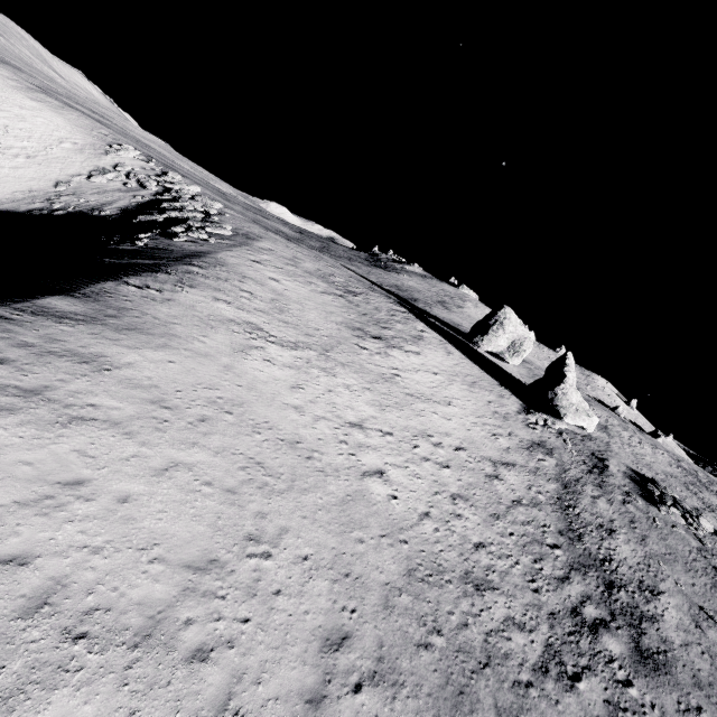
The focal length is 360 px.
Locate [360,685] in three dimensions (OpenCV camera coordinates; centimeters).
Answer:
(4, 838, 920)

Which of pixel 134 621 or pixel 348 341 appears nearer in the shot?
pixel 134 621

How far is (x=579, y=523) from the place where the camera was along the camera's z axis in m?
22.2

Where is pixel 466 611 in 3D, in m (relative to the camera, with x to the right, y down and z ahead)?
(4.02, 9.40, 13.34)

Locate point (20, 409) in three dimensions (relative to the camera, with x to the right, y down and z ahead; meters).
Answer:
(-9.00, 1.36, 9.55)

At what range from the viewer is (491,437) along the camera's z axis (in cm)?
2659

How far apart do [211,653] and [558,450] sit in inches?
1144

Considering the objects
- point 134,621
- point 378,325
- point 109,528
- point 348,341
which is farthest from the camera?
point 378,325

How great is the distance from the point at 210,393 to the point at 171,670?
918 centimetres

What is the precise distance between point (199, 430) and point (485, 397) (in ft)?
84.6

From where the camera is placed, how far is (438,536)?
52.4 ft

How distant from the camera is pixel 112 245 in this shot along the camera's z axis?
80.4ft

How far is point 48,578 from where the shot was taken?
7.22 m

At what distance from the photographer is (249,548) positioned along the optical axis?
1049cm

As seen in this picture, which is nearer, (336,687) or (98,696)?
(98,696)

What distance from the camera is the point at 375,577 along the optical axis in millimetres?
12375

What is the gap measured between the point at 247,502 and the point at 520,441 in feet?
75.5

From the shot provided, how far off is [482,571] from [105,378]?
16676mm

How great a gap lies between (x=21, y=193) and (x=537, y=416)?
5850cm

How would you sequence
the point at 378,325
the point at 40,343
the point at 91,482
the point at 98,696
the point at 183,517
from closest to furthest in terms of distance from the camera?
the point at 98,696 < the point at 91,482 < the point at 183,517 < the point at 40,343 < the point at 378,325

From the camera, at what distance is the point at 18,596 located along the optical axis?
6746mm

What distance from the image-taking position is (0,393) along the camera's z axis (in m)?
9.62

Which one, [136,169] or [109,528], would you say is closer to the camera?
[109,528]
